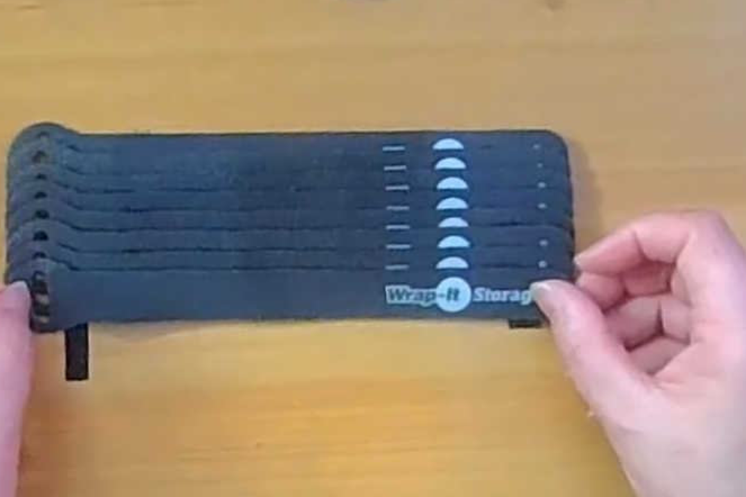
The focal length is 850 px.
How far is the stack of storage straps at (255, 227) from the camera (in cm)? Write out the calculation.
Edge pixels: (6, 230), (576, 230)
Actual span ≈ 20.6 cm
Span in the image = 576 - 6 = 570 px
Depth = focal length * actual span / span in the image = 850 * 20.6 / 570 = 30.7 cm
